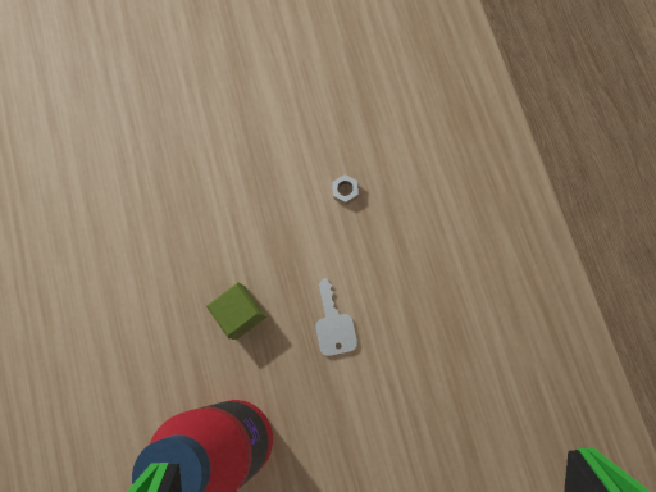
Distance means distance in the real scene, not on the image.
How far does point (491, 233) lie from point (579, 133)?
0.836m

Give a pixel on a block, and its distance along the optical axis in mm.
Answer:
(236, 311), 350 mm

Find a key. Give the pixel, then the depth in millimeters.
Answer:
(333, 326), 364 millimeters

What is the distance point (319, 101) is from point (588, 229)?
81.8 centimetres

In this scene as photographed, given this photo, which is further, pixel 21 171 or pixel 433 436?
pixel 21 171

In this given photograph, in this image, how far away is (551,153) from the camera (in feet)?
3.581

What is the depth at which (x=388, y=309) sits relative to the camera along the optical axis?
1.202 feet

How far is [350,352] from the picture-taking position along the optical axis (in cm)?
36.3

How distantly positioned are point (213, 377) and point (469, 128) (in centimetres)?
23.0

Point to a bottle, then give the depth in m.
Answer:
[212,446], 0.264 m

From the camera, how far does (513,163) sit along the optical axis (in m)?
0.378

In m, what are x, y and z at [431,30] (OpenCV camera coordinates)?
(0.070, -0.148, 0.400)

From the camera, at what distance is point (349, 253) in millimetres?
375

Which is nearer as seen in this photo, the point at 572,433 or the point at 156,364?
the point at 572,433

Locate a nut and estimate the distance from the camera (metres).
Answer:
[342, 182], 0.379 metres

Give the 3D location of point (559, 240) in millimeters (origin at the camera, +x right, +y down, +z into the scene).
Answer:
(144, -4, 366)

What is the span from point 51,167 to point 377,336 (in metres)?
0.251

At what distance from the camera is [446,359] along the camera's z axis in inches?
14.08

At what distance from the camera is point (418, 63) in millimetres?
397

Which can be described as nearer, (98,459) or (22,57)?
(98,459)

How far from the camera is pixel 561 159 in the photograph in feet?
3.568
